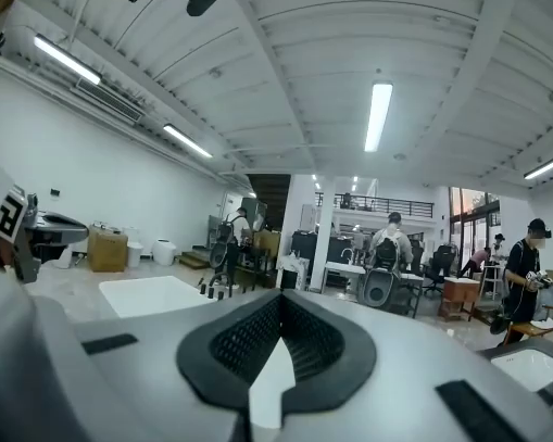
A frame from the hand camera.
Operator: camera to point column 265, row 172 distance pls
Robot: 3.71 meters
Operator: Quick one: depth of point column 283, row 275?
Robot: 2.74 meters
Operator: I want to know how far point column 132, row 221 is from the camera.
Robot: 2.77 meters
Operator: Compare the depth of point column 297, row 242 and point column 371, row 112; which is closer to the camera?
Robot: point column 371, row 112
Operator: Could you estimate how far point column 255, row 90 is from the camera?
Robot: 1.62 meters
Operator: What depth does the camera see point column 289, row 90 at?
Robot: 1.56 meters
